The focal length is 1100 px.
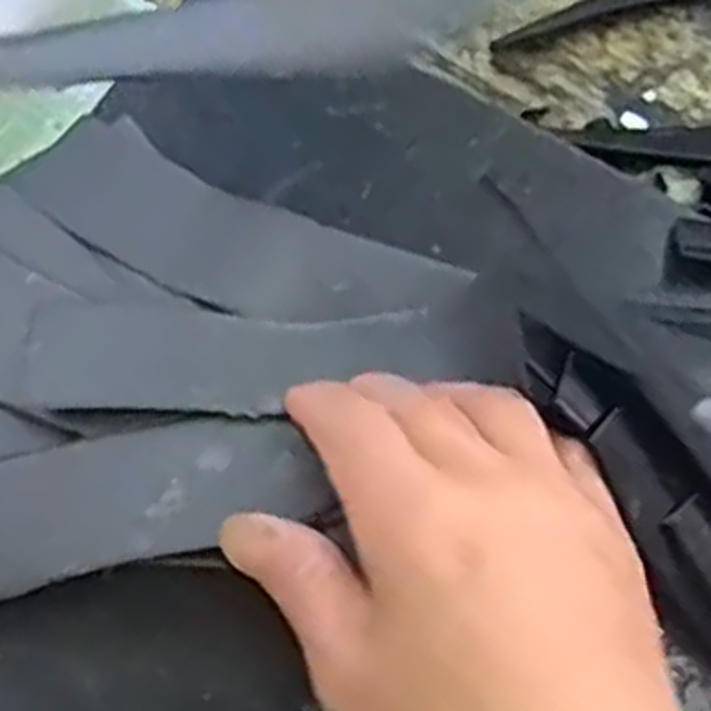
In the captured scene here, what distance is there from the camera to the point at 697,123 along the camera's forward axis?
0.37 metres

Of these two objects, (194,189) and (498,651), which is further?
(194,189)

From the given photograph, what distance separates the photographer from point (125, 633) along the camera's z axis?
297 millimetres

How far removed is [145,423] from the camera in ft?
0.97

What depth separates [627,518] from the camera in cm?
27.0

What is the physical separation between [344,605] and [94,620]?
0.09 metres

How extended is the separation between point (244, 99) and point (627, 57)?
0.14 meters

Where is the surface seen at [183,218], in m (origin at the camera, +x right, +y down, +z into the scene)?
(-0.049, -0.040, 0.333)

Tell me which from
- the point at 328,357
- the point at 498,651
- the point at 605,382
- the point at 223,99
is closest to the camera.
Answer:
the point at 498,651

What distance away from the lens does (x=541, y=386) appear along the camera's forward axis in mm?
270

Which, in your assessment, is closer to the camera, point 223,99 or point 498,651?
point 498,651

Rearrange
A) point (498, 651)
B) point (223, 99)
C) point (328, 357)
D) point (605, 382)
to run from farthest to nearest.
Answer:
point (223, 99)
point (328, 357)
point (605, 382)
point (498, 651)

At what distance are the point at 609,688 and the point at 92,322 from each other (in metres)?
0.18

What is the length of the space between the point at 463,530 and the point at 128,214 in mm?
161

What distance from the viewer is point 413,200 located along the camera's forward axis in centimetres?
33.8

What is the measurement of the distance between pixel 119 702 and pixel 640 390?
158mm

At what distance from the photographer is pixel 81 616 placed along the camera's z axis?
30.0cm

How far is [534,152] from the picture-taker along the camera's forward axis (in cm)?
33.9

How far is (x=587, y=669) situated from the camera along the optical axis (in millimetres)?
209

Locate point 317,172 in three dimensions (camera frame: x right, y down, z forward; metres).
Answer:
(-0.011, -0.056, 0.344)

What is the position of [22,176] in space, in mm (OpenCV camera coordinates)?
(-98, -53, 347)

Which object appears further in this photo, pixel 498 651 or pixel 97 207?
pixel 97 207

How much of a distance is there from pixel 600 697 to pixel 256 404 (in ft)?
0.42
